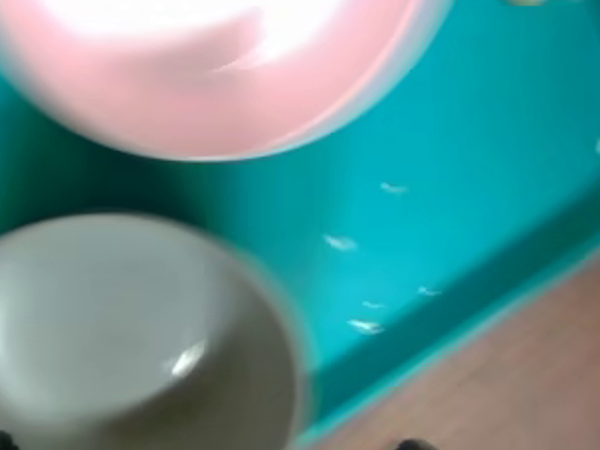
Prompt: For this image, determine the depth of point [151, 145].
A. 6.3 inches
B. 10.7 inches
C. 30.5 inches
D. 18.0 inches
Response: A

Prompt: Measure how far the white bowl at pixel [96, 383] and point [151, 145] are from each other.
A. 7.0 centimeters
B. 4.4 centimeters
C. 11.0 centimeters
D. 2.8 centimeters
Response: C

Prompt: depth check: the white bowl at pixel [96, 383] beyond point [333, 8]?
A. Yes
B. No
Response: A

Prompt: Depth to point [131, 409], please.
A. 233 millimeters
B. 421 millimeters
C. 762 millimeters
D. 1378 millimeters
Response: A

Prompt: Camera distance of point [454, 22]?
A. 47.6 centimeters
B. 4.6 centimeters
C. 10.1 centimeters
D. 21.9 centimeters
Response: D

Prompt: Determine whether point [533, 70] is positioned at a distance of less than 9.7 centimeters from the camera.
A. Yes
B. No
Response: B

